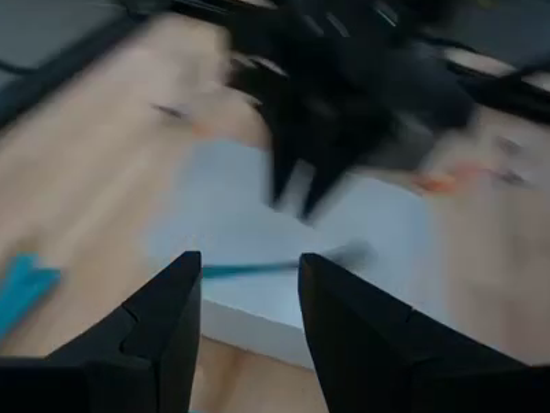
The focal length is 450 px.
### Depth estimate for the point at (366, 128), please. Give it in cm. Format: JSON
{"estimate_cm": 26.6}

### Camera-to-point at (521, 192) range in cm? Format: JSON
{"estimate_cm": 54.5}

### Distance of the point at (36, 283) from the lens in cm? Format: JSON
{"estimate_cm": 31.1}

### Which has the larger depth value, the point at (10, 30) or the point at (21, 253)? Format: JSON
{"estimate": "point at (10, 30)"}

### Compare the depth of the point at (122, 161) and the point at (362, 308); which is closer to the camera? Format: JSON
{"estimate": "point at (362, 308)"}

